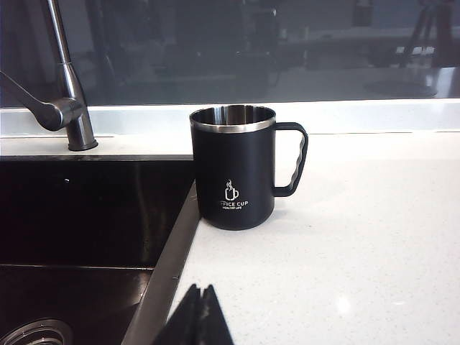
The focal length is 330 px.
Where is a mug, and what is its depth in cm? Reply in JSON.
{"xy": [233, 167], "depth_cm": 29.6}
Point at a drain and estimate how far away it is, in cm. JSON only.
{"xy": [36, 333], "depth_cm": 46.3}
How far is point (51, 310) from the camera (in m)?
0.500
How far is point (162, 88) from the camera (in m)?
0.606
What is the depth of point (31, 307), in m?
0.508
